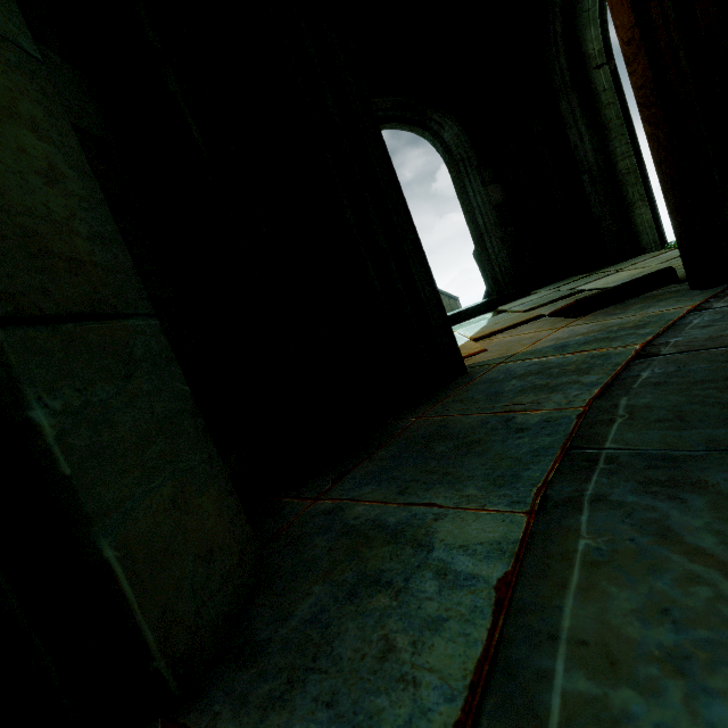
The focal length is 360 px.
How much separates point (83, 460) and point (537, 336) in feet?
10.5

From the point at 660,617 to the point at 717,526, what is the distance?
268 millimetres

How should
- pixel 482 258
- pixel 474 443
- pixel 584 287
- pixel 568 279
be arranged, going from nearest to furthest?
pixel 474 443 → pixel 584 287 → pixel 568 279 → pixel 482 258

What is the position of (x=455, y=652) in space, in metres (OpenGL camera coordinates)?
(0.17, -0.55, -0.69)

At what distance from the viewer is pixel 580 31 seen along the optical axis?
5605 mm

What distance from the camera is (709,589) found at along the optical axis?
627 millimetres

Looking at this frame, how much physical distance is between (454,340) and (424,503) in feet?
5.62

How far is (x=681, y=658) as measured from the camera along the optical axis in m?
0.55

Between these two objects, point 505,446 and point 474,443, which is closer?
point 505,446

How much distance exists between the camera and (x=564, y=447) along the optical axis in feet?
4.09

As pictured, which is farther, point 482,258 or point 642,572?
point 482,258

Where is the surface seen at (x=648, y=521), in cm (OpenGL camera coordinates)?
(64, -35, -81)

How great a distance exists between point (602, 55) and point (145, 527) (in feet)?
27.1

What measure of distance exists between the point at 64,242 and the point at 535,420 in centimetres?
171

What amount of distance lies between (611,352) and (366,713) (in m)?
2.05

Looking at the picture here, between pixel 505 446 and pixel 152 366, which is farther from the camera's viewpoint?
pixel 505 446

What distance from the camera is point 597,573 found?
737mm

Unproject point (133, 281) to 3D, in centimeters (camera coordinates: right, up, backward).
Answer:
(-72, 26, -113)

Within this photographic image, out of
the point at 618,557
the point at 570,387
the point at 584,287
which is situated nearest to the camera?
the point at 618,557

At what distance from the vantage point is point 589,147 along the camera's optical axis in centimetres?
604

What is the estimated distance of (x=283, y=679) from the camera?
2.55ft

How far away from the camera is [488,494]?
115 cm

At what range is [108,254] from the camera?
1072mm
